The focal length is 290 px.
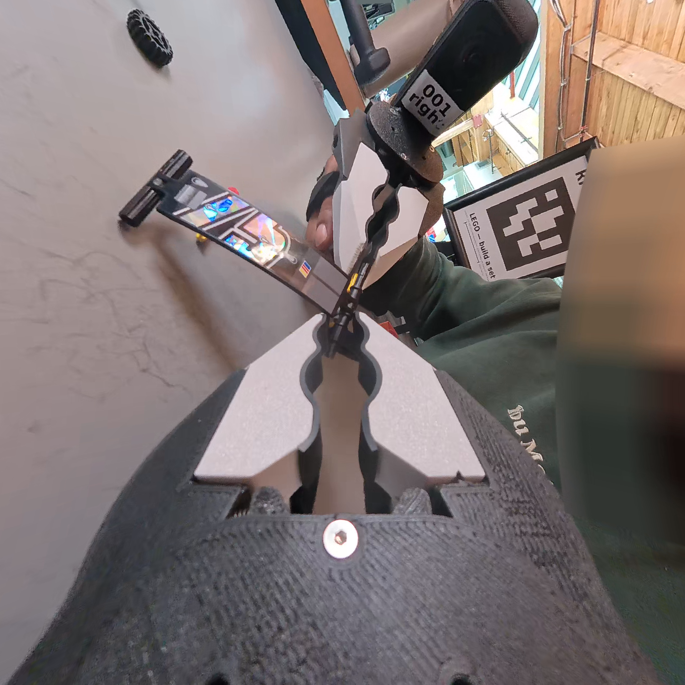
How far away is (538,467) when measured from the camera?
0.07m

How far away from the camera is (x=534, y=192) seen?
24.49 inches

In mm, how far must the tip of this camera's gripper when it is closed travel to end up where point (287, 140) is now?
255

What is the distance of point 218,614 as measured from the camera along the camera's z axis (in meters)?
0.04

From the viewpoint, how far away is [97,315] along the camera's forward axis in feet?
0.32

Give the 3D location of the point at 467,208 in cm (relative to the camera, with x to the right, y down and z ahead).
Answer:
(29.2, -31.2, 67.1)

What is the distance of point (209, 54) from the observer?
0.21m

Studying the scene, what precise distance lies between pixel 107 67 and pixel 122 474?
0.565 feet

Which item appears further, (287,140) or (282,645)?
(287,140)

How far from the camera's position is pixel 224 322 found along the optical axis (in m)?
0.15

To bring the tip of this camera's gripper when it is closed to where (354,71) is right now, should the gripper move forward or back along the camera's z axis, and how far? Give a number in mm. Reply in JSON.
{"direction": "forward", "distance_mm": 369}

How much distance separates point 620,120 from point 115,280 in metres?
5.46

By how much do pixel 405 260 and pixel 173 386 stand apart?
1.048 ft

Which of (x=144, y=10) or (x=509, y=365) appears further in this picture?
(x=509, y=365)

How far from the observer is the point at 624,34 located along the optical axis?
3.13m

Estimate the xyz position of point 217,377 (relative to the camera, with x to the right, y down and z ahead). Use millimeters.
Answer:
(-58, 16, 132)

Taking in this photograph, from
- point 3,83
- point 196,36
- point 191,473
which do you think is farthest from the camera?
point 196,36

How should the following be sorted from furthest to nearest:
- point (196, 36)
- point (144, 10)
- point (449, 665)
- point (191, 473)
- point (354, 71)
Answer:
point (354, 71), point (196, 36), point (144, 10), point (191, 473), point (449, 665)

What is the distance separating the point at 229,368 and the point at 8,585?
89 mm

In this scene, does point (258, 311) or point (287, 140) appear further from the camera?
point (287, 140)

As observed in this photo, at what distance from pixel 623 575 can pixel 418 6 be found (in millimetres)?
843

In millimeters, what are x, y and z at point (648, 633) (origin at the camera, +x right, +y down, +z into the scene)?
(200, 190, 188)

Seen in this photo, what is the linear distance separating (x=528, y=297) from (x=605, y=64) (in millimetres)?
4956

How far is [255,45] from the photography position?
0.30m

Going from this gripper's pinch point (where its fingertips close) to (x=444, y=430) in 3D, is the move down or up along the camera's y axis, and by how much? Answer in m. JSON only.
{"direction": "down", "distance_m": 0.037}

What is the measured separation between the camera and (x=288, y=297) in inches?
8.28

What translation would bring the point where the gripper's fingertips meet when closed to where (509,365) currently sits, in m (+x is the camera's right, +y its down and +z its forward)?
(0.184, 0.039, 0.163)
